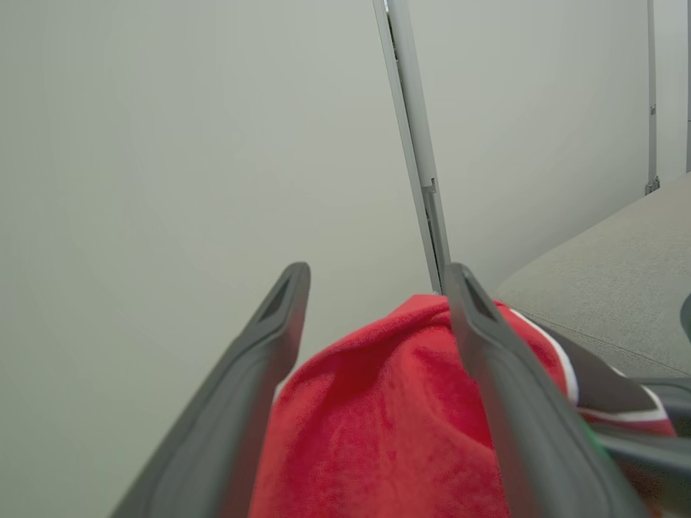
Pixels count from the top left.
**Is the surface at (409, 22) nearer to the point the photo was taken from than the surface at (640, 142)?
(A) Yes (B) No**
(A)

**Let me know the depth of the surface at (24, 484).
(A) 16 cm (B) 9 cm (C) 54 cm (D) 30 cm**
(C)

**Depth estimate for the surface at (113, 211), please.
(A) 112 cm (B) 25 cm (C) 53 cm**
(C)

